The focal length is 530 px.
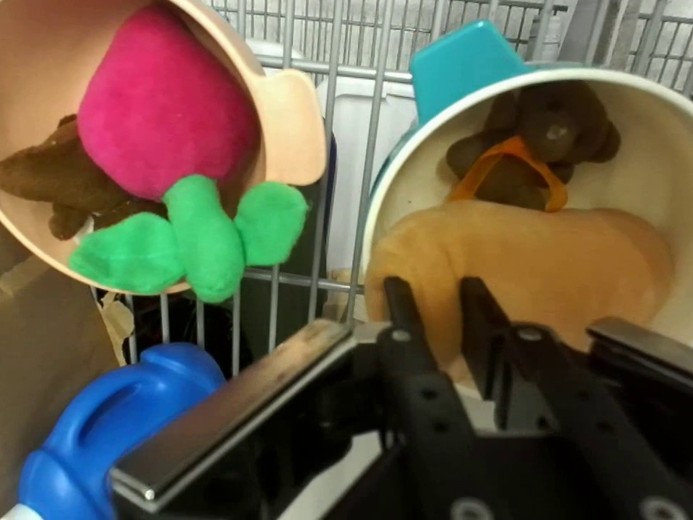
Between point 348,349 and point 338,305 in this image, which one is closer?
point 348,349

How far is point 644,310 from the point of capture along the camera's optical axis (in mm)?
178

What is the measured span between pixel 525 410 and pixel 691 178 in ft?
0.373

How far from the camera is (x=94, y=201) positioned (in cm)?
20.5

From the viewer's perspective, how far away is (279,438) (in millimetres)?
96

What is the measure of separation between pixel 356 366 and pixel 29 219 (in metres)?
0.167

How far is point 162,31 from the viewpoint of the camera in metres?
0.187

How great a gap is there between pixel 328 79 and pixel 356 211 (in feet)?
0.216

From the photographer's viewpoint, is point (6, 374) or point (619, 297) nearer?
point (619, 297)

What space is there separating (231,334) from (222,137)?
0.417 ft

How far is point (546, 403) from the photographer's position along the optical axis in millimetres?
94

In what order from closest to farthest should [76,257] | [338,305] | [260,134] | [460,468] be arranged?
1. [460,468]
2. [76,257]
3. [260,134]
4. [338,305]

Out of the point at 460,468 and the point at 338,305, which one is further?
the point at 338,305

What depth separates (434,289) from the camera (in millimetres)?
158

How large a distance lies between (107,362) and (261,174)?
165mm

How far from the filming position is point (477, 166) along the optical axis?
194 mm

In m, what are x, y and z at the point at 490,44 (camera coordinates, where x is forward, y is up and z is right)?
(0.167, 0.068, 0.045)

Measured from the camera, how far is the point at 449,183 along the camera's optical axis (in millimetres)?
205

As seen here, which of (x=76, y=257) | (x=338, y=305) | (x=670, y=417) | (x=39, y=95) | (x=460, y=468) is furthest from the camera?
(x=338, y=305)

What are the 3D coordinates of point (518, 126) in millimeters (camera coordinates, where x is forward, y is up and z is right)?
(185, 47, 60)

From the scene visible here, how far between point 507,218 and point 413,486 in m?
0.117

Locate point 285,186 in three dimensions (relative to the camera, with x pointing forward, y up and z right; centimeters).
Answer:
(18.3, 2.5, -2.1)

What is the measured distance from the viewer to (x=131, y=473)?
0.082 metres
